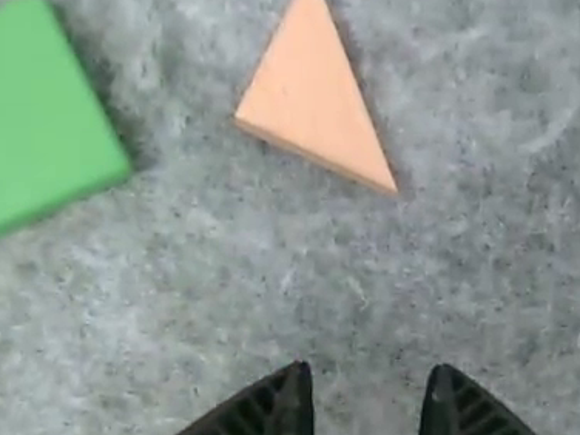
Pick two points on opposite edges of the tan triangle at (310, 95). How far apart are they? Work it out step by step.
Actual span ≈ 2.5 cm
Endpoints: (236, 124), (356, 78)
Apparent span = √((356 − 236)² + (124 − 78)²) = 129 px
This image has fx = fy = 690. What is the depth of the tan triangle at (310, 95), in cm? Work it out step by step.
Distance = focal length × actual span ÷ apparent span = 690 × 2.5 ÷ 129 = 13.4 cm
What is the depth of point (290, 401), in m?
0.115
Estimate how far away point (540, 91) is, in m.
0.154
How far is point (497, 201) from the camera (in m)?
0.152
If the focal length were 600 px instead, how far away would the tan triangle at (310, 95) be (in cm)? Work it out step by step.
Distance = focal length × actual span ÷ apparent span = 600 × 2.5 ÷ 129 = 11.6 cm
